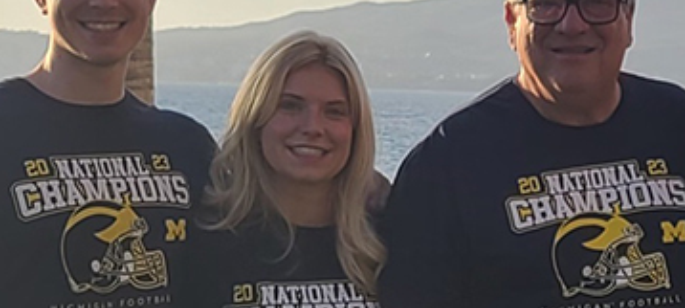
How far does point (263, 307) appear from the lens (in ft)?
13.8

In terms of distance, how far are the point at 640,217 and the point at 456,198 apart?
492 millimetres

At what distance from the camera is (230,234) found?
4.25 meters

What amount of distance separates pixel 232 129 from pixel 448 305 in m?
0.76

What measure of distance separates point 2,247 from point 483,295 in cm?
122

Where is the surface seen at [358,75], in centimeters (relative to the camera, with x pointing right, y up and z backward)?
(4, 21, -435)

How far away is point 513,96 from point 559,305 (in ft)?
1.86

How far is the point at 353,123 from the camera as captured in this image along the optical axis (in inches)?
171

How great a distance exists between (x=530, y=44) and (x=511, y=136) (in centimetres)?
25

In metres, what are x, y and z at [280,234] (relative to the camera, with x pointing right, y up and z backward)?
(-0.16, -0.21, -4.28)

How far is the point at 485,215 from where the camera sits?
413cm

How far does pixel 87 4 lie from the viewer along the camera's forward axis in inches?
161

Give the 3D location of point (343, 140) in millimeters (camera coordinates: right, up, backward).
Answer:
(3, 36, -4314)

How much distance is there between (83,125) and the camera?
4.11 metres

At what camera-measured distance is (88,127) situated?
4120mm

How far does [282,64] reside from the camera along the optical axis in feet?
14.1

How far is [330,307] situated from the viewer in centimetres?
420

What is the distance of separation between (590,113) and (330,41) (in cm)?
72
